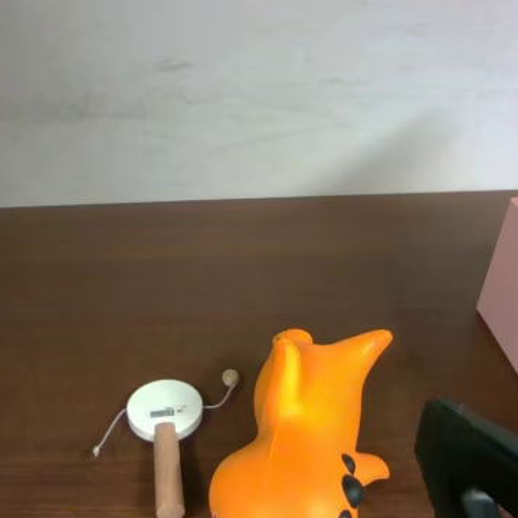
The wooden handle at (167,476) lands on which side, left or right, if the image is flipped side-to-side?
Right.
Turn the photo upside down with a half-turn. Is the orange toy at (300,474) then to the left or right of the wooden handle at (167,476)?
Left.
